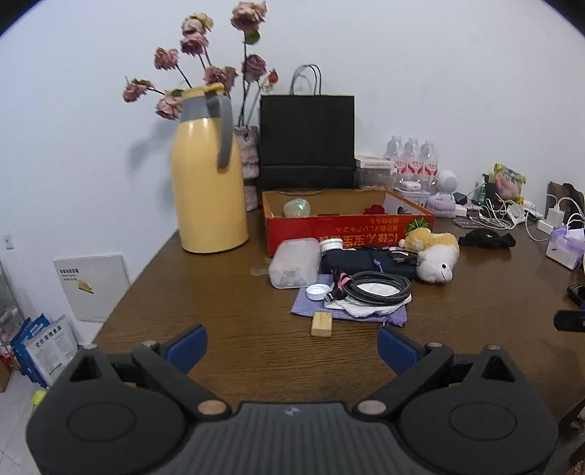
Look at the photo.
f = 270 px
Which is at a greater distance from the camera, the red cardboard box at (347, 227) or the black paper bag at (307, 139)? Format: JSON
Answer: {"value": "black paper bag"}
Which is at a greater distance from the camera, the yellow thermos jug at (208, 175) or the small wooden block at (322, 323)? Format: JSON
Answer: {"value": "yellow thermos jug"}
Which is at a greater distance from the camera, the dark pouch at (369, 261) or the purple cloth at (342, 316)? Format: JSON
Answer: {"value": "dark pouch"}
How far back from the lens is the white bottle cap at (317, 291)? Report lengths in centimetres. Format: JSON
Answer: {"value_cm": 34.7}
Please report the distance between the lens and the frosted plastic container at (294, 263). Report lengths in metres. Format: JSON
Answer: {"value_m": 0.373}
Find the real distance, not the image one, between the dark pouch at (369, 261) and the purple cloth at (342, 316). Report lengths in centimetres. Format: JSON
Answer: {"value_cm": 11.8}
